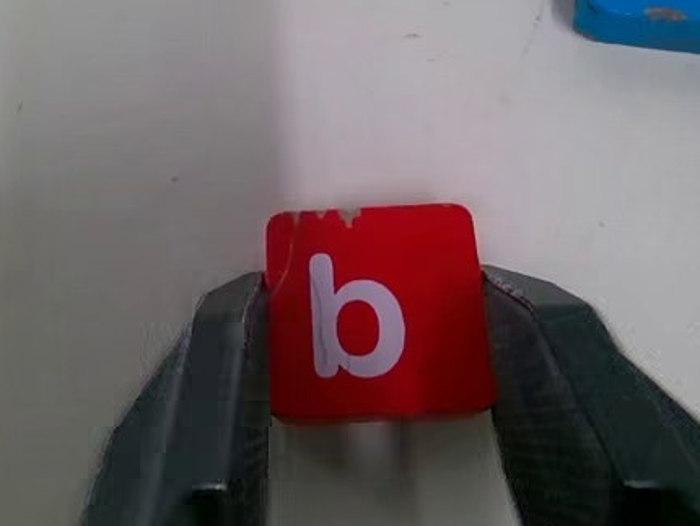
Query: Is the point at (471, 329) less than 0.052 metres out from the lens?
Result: No.
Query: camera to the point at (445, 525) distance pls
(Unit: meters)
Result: 0.095 metres.
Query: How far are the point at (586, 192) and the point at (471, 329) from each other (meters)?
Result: 0.034 metres.
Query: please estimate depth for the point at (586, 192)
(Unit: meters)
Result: 0.113 metres.
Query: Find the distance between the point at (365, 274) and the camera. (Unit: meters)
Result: 0.100 metres.
